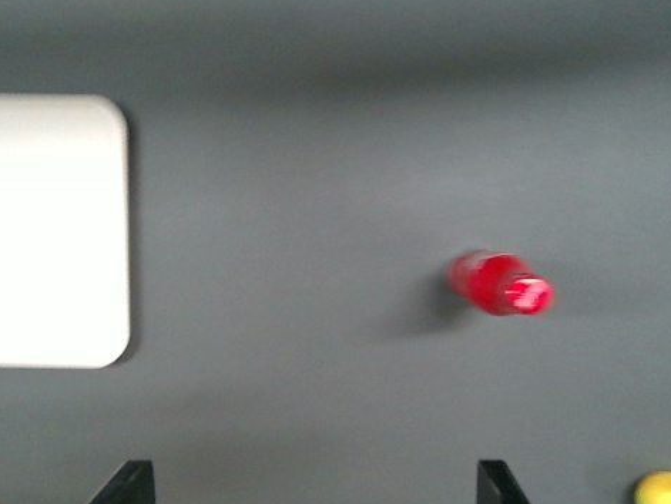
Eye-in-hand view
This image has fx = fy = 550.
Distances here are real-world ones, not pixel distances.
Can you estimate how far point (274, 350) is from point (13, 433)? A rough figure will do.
29 centimeters.

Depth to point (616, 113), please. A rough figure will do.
57 centimeters.

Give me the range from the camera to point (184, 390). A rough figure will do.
58 centimeters.

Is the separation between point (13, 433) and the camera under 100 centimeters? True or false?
True.

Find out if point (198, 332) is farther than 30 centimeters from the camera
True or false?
True.

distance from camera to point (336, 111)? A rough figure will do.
57 centimeters.

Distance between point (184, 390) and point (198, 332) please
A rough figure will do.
6 centimeters.

